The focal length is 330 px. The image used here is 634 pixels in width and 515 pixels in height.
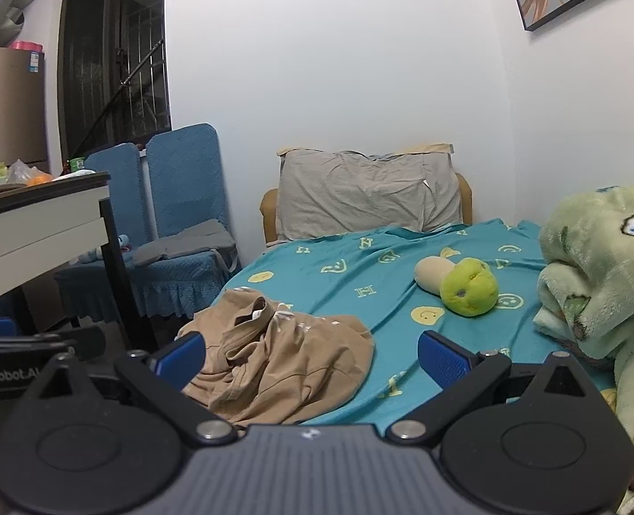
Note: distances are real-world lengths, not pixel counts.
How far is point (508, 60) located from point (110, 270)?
1635 mm

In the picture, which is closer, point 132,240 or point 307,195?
point 307,195

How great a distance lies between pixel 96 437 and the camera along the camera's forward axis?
0.148ft

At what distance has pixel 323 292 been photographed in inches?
27.89

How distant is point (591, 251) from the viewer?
1.029 feet

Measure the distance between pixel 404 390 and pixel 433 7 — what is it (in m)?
1.455

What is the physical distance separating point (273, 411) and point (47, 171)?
2038 mm

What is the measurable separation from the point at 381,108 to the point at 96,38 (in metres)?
1.691

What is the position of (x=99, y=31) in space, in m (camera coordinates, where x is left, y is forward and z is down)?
(1.267, 1.292, -1.320)

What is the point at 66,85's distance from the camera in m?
1.412

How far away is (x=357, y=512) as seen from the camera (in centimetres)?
3.8

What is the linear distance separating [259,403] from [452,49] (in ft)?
4.702

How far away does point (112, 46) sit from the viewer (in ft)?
4.292

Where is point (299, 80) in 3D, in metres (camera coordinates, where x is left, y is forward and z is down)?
(0.070, 1.232, -0.724)

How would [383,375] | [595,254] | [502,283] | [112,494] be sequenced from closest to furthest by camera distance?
1. [112,494]
2. [595,254]
3. [383,375]
4. [502,283]

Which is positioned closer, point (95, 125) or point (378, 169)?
point (378, 169)

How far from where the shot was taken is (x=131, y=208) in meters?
1.385

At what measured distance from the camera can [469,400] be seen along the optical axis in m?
0.066

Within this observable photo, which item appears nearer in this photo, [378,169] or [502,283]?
[502,283]

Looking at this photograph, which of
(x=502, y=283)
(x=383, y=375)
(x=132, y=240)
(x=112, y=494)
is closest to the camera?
(x=112, y=494)

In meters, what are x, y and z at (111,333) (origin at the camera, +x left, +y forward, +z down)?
(1.027, 1.409, 0.383)

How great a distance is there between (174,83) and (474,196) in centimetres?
142.3

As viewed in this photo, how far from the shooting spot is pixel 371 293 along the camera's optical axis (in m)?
0.692
